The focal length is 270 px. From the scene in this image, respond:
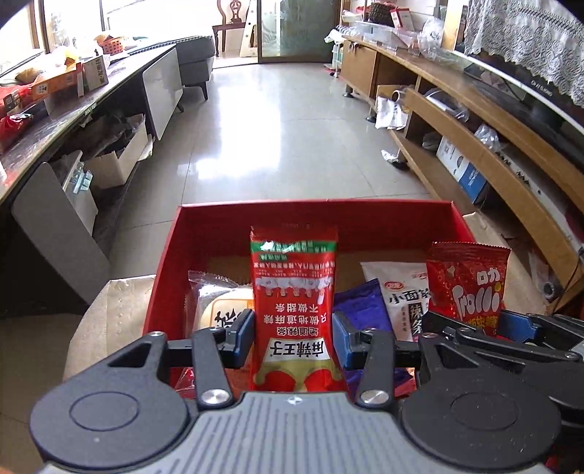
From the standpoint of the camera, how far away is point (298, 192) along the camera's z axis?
0.79 metres

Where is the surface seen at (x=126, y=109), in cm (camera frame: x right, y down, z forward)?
(-52.9, -45.3, 65.5)

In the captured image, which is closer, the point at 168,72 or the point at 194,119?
the point at 168,72

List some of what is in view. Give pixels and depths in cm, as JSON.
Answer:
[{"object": "open red cardboard box", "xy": [314, 215], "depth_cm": 24.9}, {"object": "tall red spicy-strip packet", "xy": [294, 305], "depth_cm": 14.4}]

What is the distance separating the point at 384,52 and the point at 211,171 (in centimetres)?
78.2

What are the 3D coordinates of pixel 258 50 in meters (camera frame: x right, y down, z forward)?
(-0.311, -1.782, 1.893)

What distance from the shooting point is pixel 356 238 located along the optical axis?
0.875ft

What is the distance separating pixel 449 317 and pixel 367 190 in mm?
716

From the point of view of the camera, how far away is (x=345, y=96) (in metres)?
1.39

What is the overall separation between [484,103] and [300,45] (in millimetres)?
2266

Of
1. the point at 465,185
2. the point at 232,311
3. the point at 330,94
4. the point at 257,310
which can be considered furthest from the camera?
the point at 330,94

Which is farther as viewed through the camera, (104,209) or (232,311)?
(104,209)

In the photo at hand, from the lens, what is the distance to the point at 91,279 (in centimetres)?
37.9

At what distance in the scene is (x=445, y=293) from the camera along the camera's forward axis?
5.78 inches

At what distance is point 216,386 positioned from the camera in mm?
65

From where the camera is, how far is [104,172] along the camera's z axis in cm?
55.0

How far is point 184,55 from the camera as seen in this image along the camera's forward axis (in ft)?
3.43

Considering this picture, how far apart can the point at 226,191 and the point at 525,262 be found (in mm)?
845
